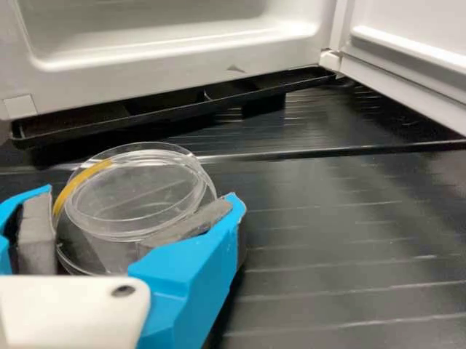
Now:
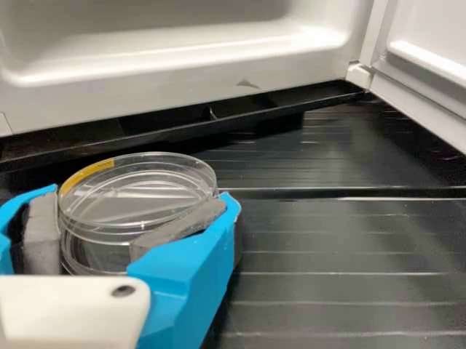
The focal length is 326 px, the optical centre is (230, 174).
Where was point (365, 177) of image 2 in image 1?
[340, 141]
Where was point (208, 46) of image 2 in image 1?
[200, 38]
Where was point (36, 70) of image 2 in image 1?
[56, 58]
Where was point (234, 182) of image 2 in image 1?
[229, 150]
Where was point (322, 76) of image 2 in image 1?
[298, 62]
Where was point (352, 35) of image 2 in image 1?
[321, 26]
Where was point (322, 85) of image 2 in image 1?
[300, 71]
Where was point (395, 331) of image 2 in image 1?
[366, 239]
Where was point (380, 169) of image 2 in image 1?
[352, 134]
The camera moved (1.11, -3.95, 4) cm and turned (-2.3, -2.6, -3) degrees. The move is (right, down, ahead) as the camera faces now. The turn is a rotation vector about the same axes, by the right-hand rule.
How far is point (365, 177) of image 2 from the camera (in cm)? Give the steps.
Match in image 1: (340, 141)
Lens distortion: small
Without the rotation = (340, 141) rotated by (2.3, 2.6, 3) degrees = (359, 133)
Parallax in y = 133 − 177 = -44 px
Pixels from centre = 133 − 174 = -41 px
Depth = (focal length × move down − pixels from centre × move ahead) / parallax = (326 × (-3.95) − (-41) × 4) / (-44) = (-1287.7 − (-164)) / (-44) = -1123.7 / (-44) = 25.5 cm
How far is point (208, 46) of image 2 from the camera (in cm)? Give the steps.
Match in image 1: (200, 38)
Lens distortion: small
Without the rotation = (200, 38) rotated by (2.3, 2.6, 3) degrees = (222, 22)
Parallax in y = 22 − 46 = -24 px
Pixels from centre = 22 − 174 = -152 px
Depth = (focal length × move down − pixels from centre × move ahead) / parallax = (326 × (-3.95) − (-152) × 4) / (-24) = (-1287.7 − (-608)) / (-24) = -679.7 / (-24) = 28.3 cm
